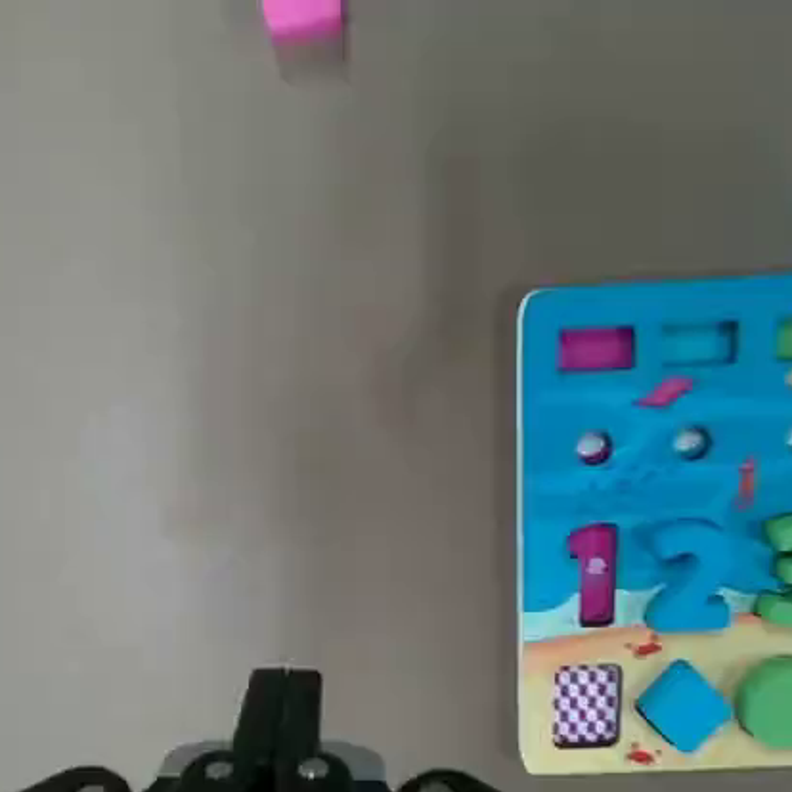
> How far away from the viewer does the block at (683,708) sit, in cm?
Its depth is about 26.3cm.
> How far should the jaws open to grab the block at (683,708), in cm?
Around 2.8cm, I'd say.
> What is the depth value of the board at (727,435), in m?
0.244m from the camera.
